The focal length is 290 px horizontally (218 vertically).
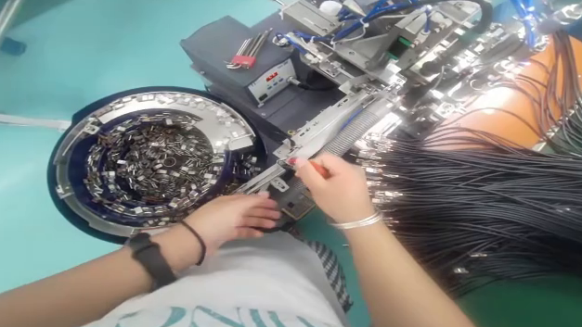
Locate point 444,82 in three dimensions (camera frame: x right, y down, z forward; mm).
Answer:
(267, -186, 468)

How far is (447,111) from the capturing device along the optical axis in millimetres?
405

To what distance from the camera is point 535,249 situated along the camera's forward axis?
41.0cm

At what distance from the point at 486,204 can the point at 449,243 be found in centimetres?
9.1

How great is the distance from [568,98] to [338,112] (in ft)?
1.436

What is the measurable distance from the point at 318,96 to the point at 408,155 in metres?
0.270

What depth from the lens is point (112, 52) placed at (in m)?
1.557

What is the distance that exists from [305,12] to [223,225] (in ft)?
1.528

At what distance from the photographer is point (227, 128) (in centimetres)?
44.0

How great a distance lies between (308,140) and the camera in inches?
18.11

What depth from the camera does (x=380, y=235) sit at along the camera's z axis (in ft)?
1.073

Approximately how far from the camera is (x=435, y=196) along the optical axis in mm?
426

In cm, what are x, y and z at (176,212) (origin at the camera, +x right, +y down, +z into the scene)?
(-15.3, 8.4, 42.5)

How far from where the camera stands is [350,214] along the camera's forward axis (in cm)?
33.8

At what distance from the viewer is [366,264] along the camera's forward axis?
1.061 feet

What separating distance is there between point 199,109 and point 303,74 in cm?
26.2

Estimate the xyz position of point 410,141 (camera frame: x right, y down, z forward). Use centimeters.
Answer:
(20.0, -5.0, 47.4)
